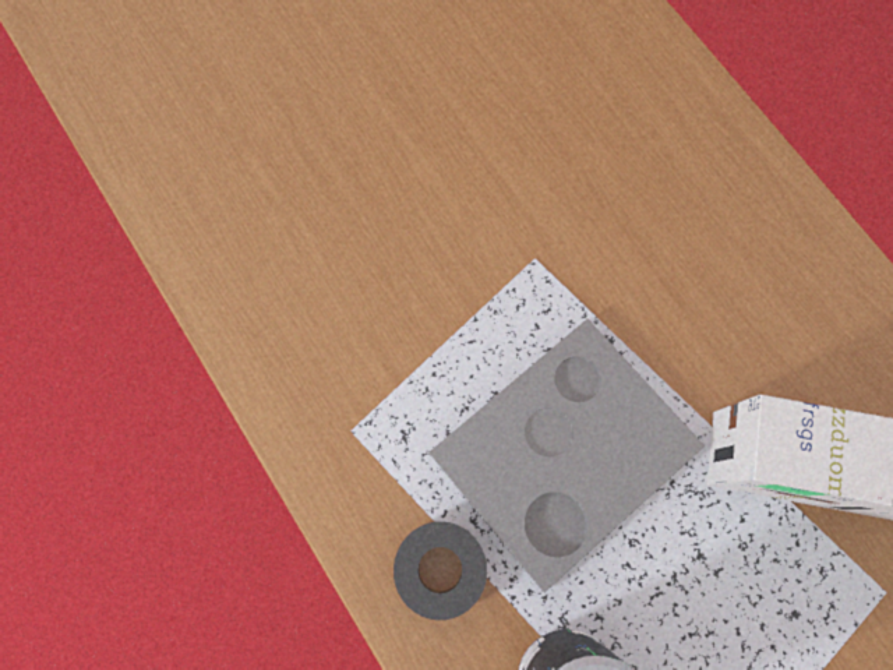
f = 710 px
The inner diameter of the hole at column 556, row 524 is 1.9 inches.
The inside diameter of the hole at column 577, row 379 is 1.4 inches.
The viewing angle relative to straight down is 14°.
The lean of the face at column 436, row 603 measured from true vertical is 90°.
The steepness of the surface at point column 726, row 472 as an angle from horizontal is 90°.
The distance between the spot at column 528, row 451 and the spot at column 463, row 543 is 3.3 inches.
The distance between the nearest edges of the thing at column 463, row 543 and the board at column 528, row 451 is 0.5 inches.
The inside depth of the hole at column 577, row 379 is 0.2 inches.
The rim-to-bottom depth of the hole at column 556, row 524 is 0.4 inches.
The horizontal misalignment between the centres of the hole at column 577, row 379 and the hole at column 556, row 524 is 4.4 inches.
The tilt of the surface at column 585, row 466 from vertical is 90°.
